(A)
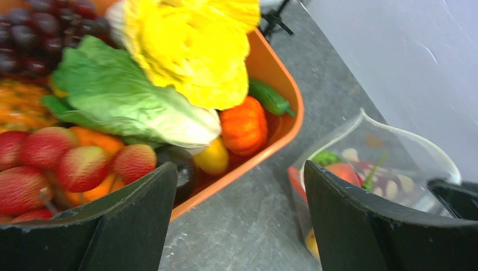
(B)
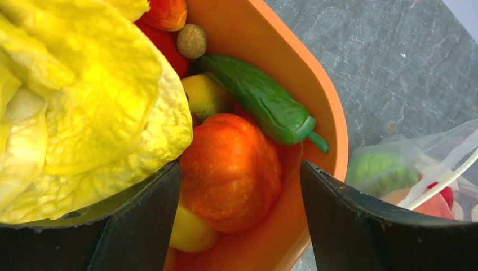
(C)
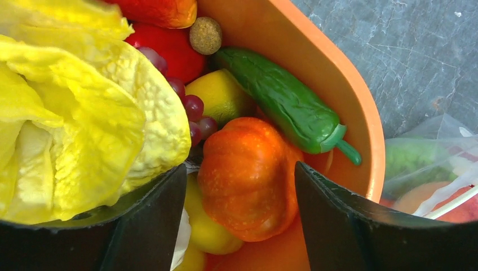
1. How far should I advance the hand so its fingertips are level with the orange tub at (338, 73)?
Around 1.0 inches
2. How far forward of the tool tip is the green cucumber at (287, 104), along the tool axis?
Around 1.0 inches
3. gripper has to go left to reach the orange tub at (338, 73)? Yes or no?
No
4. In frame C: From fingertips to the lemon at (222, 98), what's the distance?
Around 2.2 inches
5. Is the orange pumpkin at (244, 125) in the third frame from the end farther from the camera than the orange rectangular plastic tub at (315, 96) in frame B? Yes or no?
Yes
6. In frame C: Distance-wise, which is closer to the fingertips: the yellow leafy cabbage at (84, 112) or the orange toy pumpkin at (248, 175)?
The orange toy pumpkin
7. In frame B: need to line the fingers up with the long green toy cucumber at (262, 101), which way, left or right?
Right
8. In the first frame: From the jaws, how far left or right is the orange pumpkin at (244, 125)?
Right: 0.2 inches
